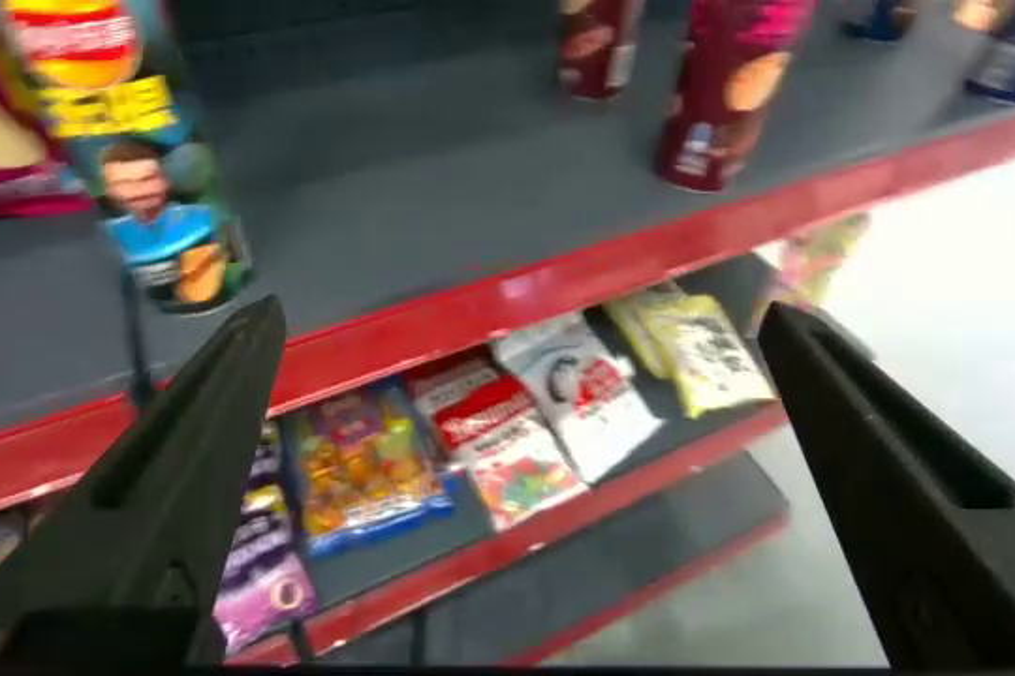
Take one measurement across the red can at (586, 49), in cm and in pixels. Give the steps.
Actual span ≈ 6.3 cm
Edges: (559, 49), (634, 49)
Span in pixels = 634 - 559 = 75 px
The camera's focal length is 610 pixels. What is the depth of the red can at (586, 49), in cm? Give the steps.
Distance = focal length · actual span / span in pixels = 610 · 6.3 / 75 = 51.2 cm
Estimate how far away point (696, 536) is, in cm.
114.9
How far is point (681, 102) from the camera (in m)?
0.427
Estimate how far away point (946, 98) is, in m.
0.551
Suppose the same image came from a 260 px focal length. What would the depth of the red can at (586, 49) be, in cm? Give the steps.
Distance = focal length · actual span / span in pixels = 260 · 6.3 / 75 = 21.8 cm
